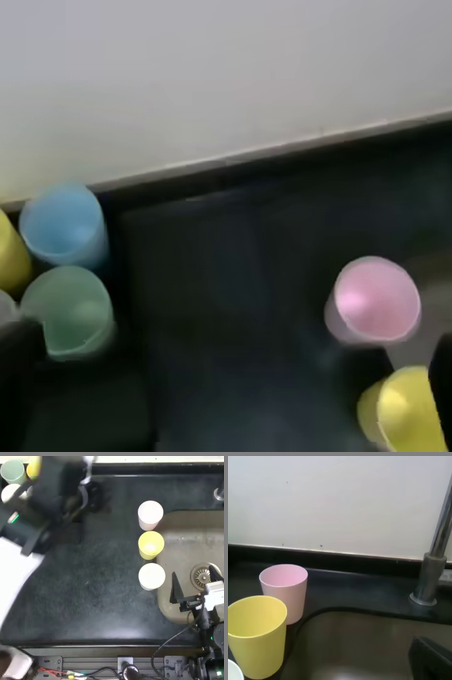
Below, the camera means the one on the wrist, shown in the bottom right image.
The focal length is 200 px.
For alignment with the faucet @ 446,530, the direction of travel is right.
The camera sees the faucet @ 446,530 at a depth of 13.4 inches.
